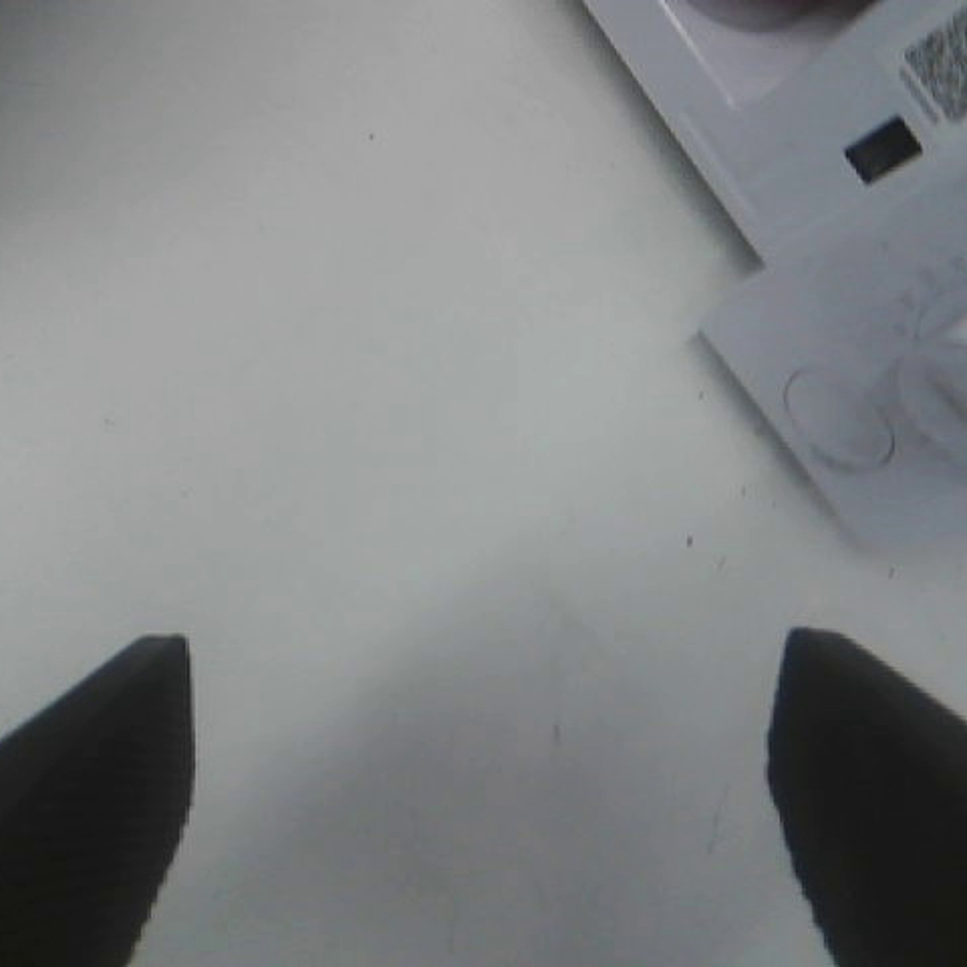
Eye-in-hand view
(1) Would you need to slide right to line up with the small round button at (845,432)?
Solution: Yes
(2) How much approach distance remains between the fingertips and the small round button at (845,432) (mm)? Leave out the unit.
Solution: 172
